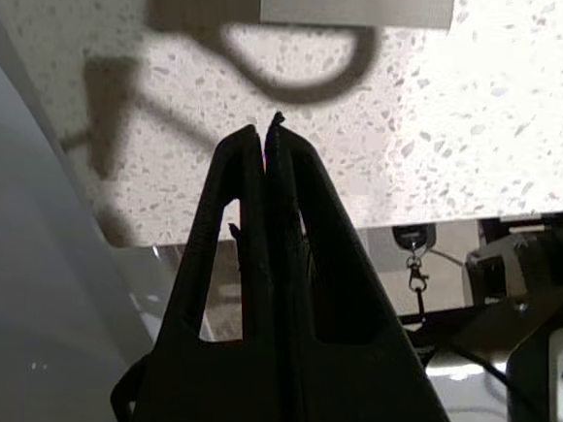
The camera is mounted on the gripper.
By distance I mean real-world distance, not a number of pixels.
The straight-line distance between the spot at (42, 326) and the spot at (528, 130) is 124.4 centimetres.
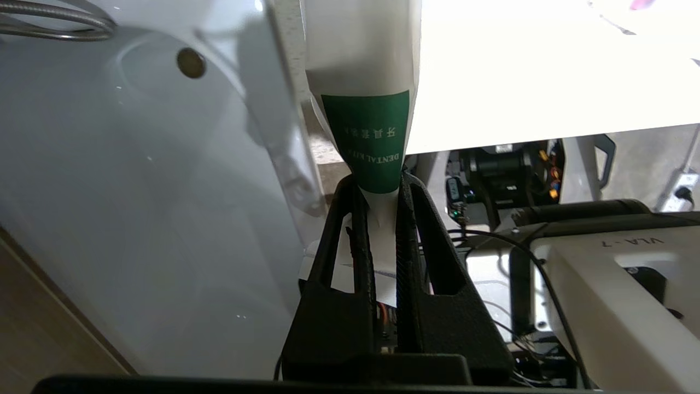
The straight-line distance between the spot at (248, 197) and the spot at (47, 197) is 48.2 centimetres.
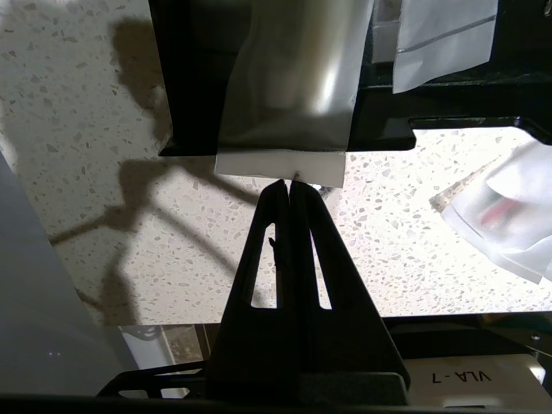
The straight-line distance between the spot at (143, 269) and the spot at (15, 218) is 89.6 centimetres.
